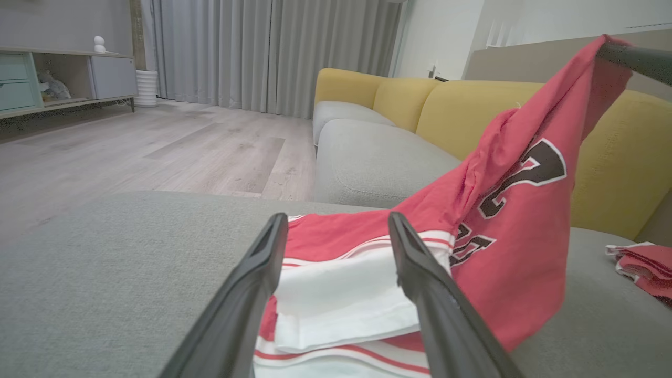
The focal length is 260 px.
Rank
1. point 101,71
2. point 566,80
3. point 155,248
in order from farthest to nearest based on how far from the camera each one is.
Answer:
point 101,71 > point 155,248 > point 566,80

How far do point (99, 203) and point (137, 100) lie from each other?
294.1cm

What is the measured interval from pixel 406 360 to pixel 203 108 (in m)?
3.48

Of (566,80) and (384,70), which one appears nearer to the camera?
(566,80)

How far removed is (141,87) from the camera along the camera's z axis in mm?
2484

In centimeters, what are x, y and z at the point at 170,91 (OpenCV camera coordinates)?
(-211.7, -139.4, 320.3)

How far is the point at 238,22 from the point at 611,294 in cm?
381.9

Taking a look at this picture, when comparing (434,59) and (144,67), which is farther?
(144,67)

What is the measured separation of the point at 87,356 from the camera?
6.35 inches

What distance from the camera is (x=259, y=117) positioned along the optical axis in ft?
9.88

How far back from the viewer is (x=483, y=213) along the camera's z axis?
0.703ft

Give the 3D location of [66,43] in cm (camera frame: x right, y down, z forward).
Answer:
(-213.6, -124.4, 187.8)

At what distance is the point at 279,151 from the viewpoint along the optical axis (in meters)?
1.91

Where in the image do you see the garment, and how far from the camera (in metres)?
[504, 247], 0.192 metres

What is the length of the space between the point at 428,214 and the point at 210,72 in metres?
3.76

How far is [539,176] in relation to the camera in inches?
7.80

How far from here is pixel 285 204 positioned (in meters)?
0.40

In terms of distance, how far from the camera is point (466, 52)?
169.4 cm
